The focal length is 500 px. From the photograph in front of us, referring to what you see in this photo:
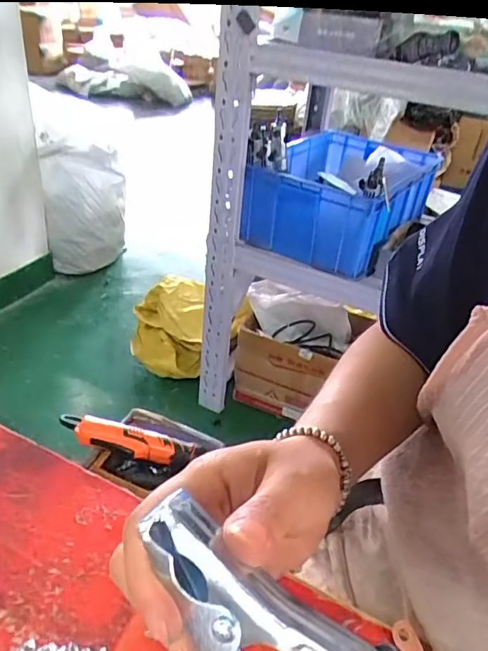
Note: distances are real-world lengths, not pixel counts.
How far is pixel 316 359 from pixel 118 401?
0.686 meters

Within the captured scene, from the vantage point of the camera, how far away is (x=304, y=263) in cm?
124.8

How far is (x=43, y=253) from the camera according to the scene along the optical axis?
224.4cm

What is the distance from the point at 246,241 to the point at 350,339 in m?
0.515

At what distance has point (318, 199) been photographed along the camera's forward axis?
117.1 cm

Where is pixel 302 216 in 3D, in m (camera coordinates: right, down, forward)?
(0.140, -0.259, 1.203)

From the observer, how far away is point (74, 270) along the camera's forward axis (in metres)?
2.377

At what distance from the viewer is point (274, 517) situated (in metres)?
0.186

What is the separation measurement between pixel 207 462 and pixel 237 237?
111.0 cm

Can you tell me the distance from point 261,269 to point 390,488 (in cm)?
108.8

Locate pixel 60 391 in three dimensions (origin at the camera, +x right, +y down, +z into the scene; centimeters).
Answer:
(-62.4, 22.6, 171.7)

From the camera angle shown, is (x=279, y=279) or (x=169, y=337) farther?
(x=169, y=337)

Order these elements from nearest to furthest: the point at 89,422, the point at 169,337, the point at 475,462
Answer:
1. the point at 475,462
2. the point at 89,422
3. the point at 169,337

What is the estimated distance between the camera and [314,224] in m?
1.190

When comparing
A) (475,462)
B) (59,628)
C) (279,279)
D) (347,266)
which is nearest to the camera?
(475,462)

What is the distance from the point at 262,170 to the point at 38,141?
3.692 feet

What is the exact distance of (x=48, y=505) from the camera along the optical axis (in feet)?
1.213

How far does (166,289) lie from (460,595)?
165.7 centimetres

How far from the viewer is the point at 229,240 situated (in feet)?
4.256

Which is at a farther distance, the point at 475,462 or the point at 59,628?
the point at 59,628

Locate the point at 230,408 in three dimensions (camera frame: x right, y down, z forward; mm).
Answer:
(-43, 271, 1654)

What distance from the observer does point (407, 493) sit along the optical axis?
1.157 ft

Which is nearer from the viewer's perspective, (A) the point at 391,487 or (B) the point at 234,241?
(A) the point at 391,487
